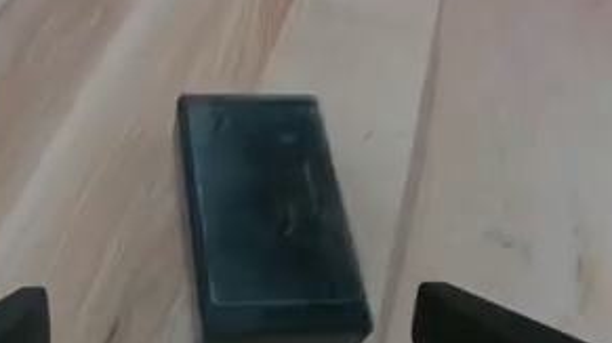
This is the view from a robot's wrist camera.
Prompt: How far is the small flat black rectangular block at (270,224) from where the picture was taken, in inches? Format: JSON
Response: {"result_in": 5.8}

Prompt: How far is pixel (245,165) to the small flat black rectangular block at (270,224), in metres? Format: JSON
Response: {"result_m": 0.016}

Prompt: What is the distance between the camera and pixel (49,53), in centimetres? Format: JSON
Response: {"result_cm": 18.4}

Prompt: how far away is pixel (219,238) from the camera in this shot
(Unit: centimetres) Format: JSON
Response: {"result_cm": 14.2}

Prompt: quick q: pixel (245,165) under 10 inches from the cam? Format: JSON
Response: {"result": true}

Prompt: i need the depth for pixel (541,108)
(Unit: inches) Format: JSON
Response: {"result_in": 8.4}

